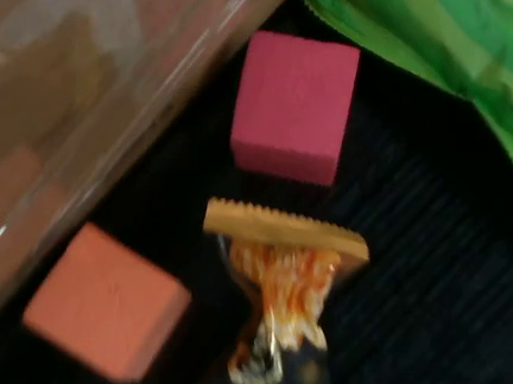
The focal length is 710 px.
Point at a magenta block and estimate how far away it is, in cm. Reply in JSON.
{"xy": [296, 106], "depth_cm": 23.3}
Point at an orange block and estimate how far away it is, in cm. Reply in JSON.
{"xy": [106, 301], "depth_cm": 22.0}
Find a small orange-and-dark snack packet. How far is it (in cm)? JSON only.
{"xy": [274, 328], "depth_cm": 21.7}
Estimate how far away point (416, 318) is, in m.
0.26
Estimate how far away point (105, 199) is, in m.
0.27
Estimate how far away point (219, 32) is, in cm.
23.3
